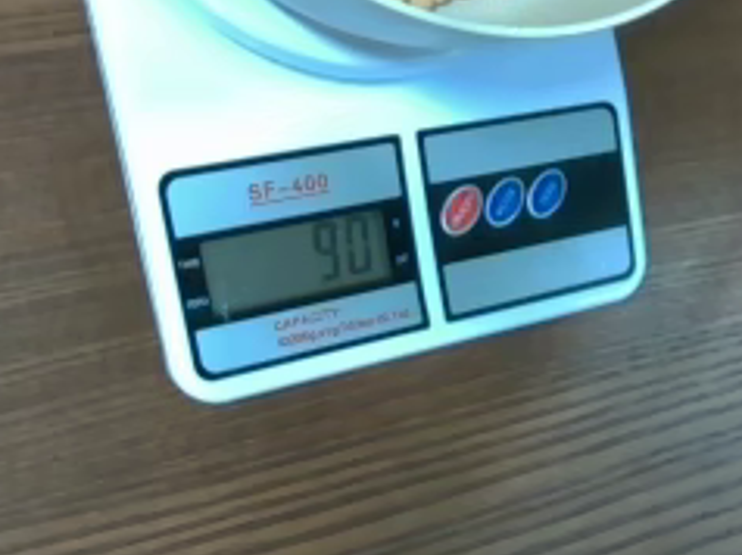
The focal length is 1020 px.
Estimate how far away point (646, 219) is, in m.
0.341
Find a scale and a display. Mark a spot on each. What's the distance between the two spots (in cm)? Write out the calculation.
Scale: at (385, 194), depth: about 28.3 cm
Display: at (310, 260), depth: about 27.5 cm
Difference in the image plane: about 2.7 cm
Depth difference = 28.3 - 27.5 = 0.8 cm
Total distance = sqrt(difference in the image plane^2 + depth difference^2) = sqrt(2.7^2 + 0.8^2) = 2.8 cm
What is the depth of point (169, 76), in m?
0.255
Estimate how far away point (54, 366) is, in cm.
26.5
